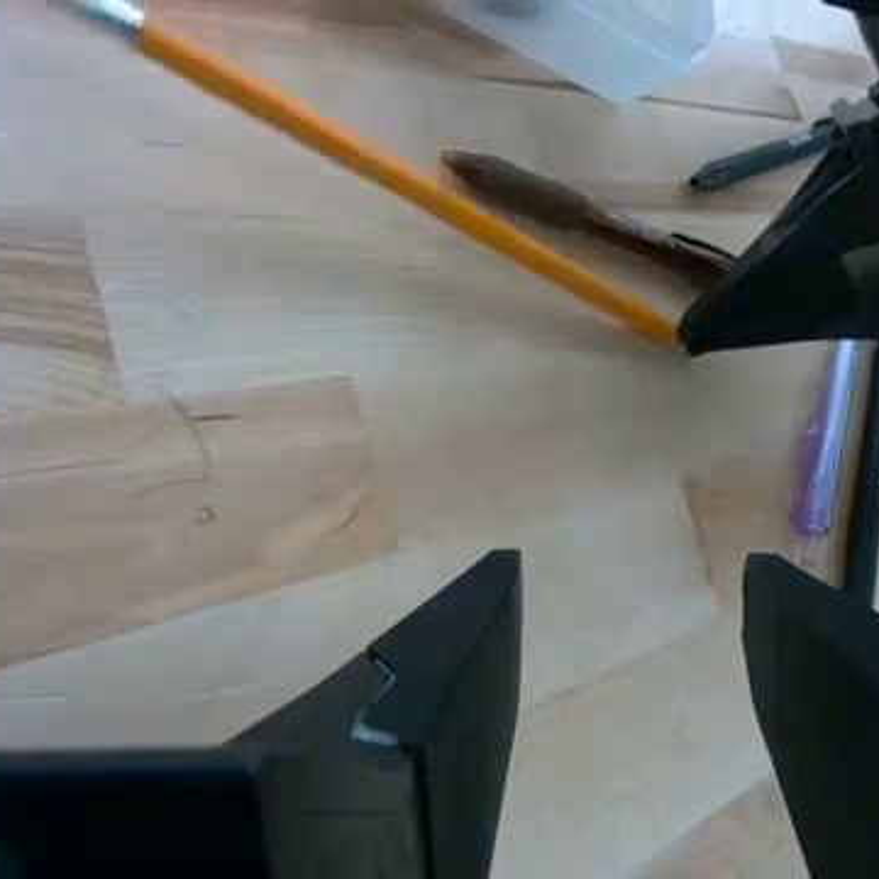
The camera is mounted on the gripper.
If this photo were flipped top-to-bottom, on which side would the purple pen located at (828, 418) appear, left or right? Return JSON.
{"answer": "right"}
Which side of the orange pencil located at (167, 47), left or right from the camera's view, can a gripper come in from sideways with no risk of bumping the purple pen located at (828, 418)? Return JSON.
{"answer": "left"}
Are both of these false from the camera's view: 'the orange pencil located at (167, 47) is left of the gripper' and 'the gripper is right of the orange pencil located at (167, 47)'? Return JSON.
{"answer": "no"}
A robot ignoring depth compares the image sizes of the purple pen located at (828, 418) and the orange pencil located at (167, 47). Would it underestimate or overestimate the true size of the orange pencil located at (167, 47) relative to the purple pen located at (828, 418)? Return JSON.
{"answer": "overestimate"}
Suppose scene points in front of the lens get negative z values. Which object's z is the maximum of the two, the orange pencil located at (167, 47) or the purple pen located at (828, 418)? Return JSON.
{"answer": "the orange pencil"}
